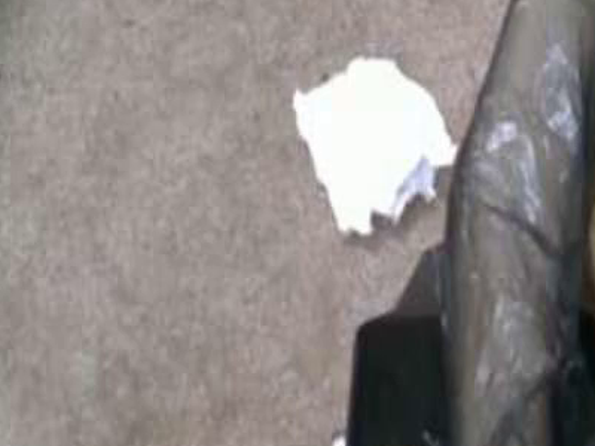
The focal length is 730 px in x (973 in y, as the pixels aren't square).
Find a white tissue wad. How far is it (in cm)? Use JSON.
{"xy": [374, 139], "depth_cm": 49.5}
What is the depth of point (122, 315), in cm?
46.7
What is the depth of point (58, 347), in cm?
45.8
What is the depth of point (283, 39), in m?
0.56
